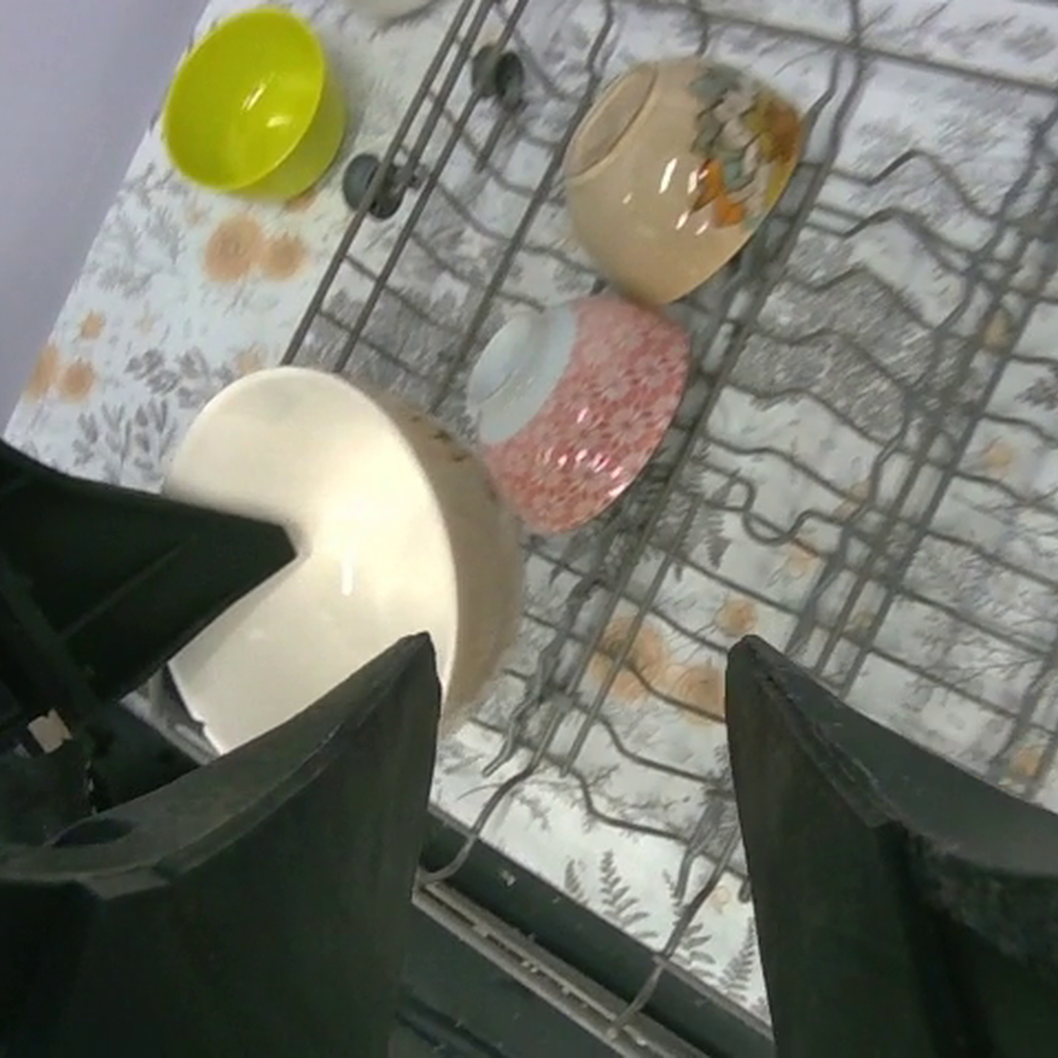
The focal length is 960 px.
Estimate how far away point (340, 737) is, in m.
0.099
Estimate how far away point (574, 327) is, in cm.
40.2
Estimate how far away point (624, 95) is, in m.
0.412
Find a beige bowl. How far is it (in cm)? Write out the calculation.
Position in the image: (682, 155)
Edges: (598, 265), (744, 75)
Size in pixels = sqrt((744 - 598)**2 + (265 - 75)**2) = 240 px
Physical size ~ 9.8 cm
Depth = focal length * physical size / size in pixels = 960 * 9.8 / 240 = 39.2 cm
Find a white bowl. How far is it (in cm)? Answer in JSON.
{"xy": [311, 452], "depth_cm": 28.5}
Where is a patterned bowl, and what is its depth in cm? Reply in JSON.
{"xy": [578, 373], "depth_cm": 39.0}
